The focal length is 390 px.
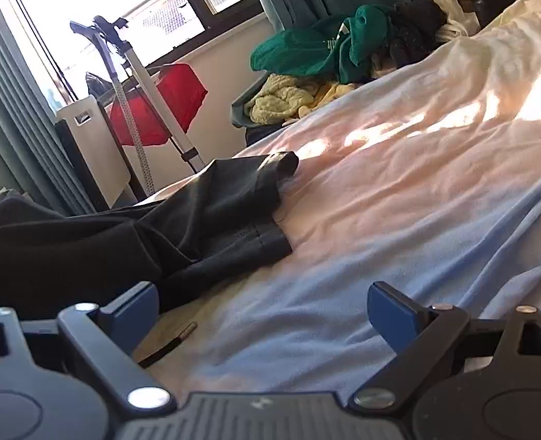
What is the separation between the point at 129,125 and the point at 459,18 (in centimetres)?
119.2

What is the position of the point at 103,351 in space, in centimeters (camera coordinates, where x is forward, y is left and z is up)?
(7.1, 3.4, -2.7)

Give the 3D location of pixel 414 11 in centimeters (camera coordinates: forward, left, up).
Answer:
(113.7, -50.4, 71.7)

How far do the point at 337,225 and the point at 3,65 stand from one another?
6.395ft

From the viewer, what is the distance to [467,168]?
0.35m

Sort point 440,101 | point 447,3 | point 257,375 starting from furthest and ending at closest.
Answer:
point 447,3, point 440,101, point 257,375

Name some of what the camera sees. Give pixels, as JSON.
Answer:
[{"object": "trousers", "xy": [133, 237]}]

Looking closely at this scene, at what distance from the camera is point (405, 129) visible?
1.541 ft

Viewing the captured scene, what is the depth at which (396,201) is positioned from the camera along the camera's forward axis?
36.8cm

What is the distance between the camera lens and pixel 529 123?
0.35 meters

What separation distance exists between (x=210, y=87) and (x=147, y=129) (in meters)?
0.49

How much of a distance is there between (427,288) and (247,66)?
1.61m

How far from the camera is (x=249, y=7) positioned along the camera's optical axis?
160.8 cm

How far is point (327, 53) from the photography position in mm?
1395

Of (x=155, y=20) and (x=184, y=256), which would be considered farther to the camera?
(x=155, y=20)

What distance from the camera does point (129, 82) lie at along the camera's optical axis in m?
1.24

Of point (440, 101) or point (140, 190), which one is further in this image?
point (140, 190)

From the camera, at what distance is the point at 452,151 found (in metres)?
0.39
